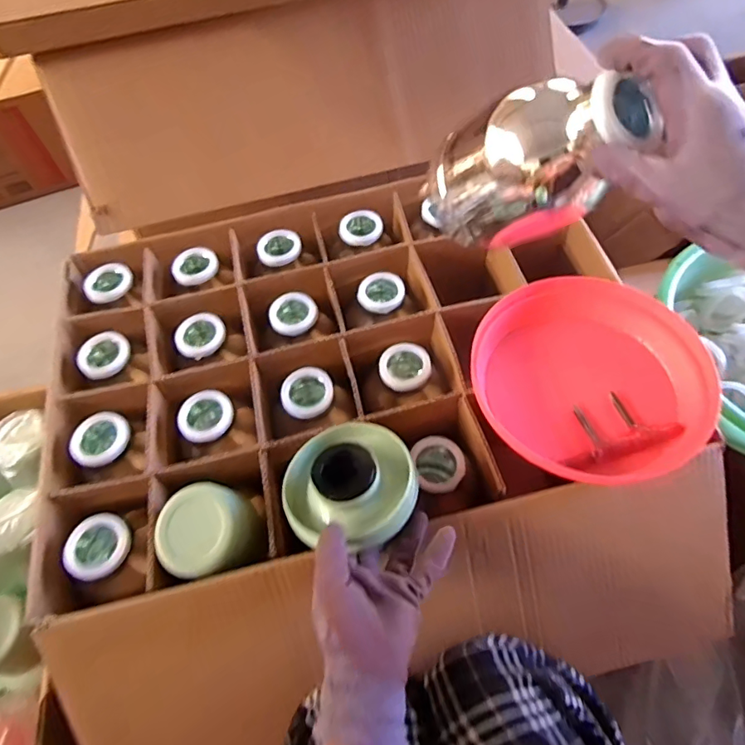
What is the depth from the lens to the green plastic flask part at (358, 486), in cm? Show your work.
Edges: (281, 488), (419, 488)
True size across the view ≈ 12.9 cm
Apparent size = 419 − 281 = 138 px
Focal length ≈ 500 px
Distance from the camera = focal length × true size / apparent size = 500 × 12.9 / 138 = 46.7 cm
